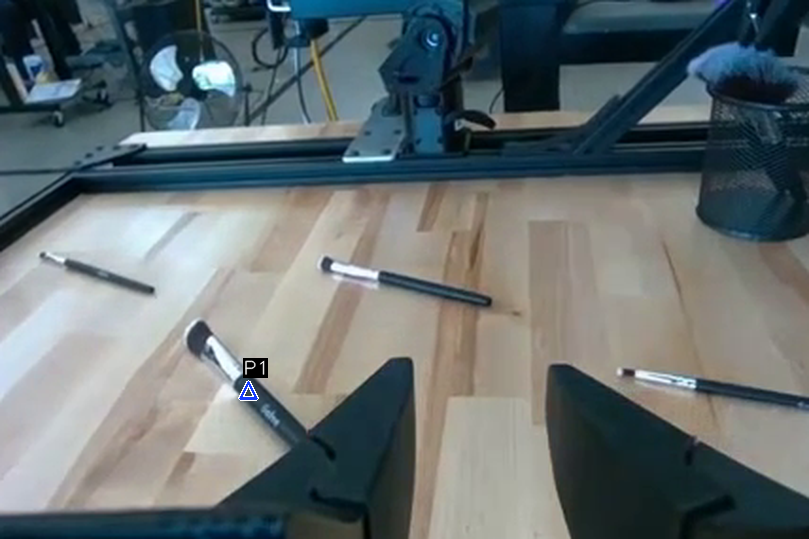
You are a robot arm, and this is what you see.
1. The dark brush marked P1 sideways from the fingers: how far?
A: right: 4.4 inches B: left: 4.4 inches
B
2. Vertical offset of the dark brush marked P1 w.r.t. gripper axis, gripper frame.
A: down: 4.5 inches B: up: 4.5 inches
A
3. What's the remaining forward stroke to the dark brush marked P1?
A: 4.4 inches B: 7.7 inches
B
